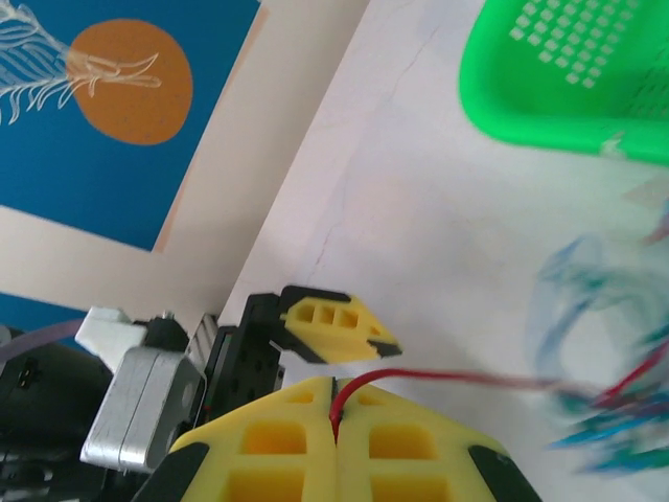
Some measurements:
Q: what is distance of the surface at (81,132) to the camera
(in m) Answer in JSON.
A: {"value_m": 0.552}
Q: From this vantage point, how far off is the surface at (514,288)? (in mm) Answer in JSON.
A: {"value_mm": 271}
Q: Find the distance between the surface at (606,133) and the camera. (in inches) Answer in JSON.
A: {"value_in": 5.9}
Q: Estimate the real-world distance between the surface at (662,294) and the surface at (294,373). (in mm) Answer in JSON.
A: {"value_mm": 336}
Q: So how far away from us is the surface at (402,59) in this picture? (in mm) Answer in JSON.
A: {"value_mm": 475}
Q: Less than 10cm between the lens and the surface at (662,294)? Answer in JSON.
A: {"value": false}
